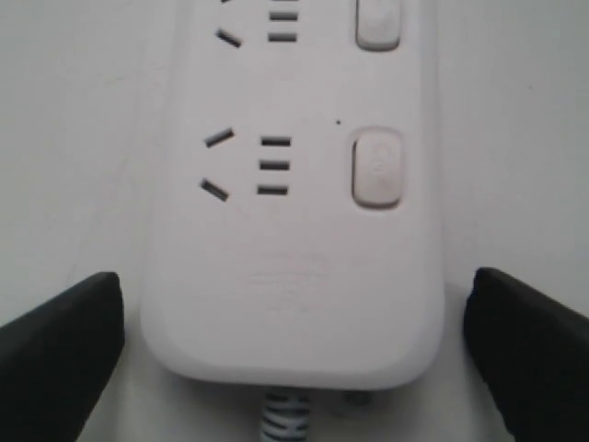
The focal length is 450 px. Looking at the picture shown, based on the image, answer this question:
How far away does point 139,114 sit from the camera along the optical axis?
0.484 feet

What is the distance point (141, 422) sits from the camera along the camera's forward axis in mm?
126

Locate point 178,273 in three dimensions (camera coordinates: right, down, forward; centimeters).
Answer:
(-2.7, 1.7, 10.6)

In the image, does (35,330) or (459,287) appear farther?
(459,287)

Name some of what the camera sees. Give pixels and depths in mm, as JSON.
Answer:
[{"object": "power strip", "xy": [295, 267], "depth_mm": 105}]

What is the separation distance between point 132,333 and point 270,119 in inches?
2.90

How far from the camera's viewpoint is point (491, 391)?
4.38 inches

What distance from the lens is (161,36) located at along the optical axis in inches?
6.06

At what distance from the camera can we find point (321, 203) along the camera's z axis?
10.9 centimetres

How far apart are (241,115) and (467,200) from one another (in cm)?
7.3

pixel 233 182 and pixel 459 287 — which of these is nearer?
pixel 233 182

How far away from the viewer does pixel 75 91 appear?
0.150m

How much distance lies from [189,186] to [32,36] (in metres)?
0.093

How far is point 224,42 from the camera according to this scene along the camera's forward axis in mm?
123

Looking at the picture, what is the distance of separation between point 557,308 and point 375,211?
0.042 metres

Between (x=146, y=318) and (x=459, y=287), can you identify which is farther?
(x=459, y=287)

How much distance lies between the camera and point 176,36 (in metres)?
0.127

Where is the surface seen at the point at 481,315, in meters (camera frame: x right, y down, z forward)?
(0.048, 0.029, 0.116)
